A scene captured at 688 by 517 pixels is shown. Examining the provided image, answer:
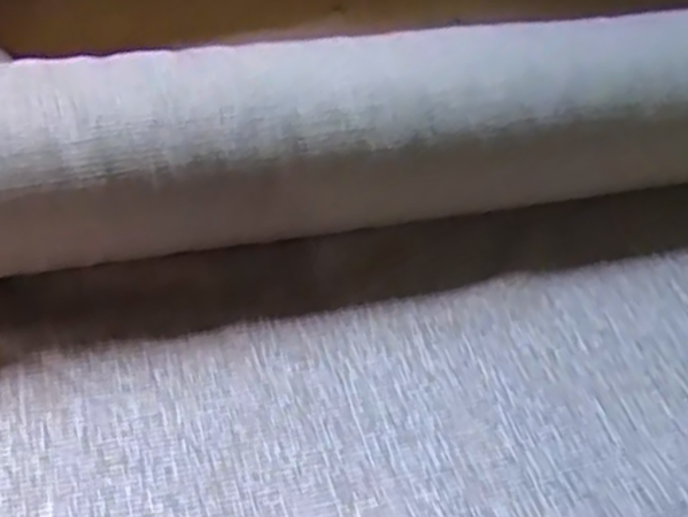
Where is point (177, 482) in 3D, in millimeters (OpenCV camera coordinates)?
(-141, 190, 687)

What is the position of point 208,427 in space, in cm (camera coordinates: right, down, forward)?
(-12.1, 15.1, 72.7)

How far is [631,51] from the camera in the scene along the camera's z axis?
3.051 ft

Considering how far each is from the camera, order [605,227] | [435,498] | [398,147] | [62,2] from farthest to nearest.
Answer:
[62,2]
[605,227]
[398,147]
[435,498]

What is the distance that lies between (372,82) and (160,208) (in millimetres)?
231

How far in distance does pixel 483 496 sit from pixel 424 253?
27.4 centimetres

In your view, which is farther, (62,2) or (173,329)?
(62,2)

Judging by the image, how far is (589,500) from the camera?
2.391ft

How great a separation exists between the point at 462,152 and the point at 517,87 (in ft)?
0.30

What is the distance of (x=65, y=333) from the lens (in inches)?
29.93

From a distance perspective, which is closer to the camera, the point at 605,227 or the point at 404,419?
the point at 404,419

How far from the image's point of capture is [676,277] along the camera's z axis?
914mm

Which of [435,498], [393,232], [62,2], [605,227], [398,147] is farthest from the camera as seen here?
[62,2]

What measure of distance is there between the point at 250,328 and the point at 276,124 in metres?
0.20

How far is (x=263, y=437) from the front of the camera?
72.9cm

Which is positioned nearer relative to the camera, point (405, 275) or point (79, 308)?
point (79, 308)

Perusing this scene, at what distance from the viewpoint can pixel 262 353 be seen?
0.79 metres

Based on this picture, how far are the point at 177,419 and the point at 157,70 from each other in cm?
31.6

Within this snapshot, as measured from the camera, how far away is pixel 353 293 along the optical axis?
864 millimetres

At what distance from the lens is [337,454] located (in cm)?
72.5

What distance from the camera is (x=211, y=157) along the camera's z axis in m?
0.74

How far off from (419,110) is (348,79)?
0.237ft

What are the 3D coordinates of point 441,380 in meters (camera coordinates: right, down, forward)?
(0.091, 0.117, 0.790)
